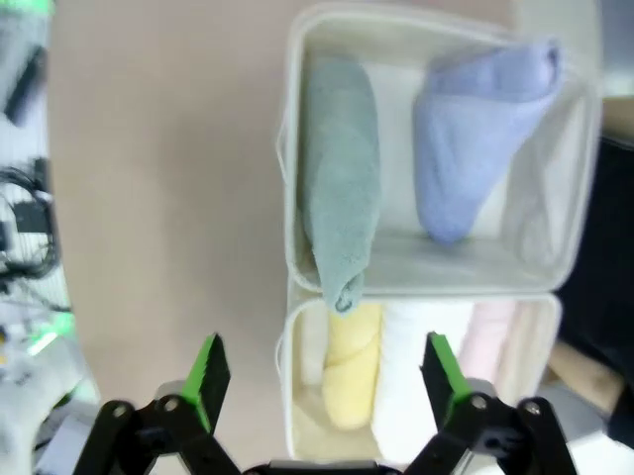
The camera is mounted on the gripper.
closer to camera (the yellow towel @ (351, 362) vs the point at (202, 400)): The point at (202, 400)
depth reading for the point at (453, 218): 37.1 cm
d_depth(the point at (220, 289), the point at (269, 31)): 9.8 cm
the point at (91, 138) depth value: 36.8 cm
the point at (507, 176) depth from viewpoint: 40.5 cm
distance between the yellow towel @ (351, 362) and the point at (503, 306): 18.9 cm
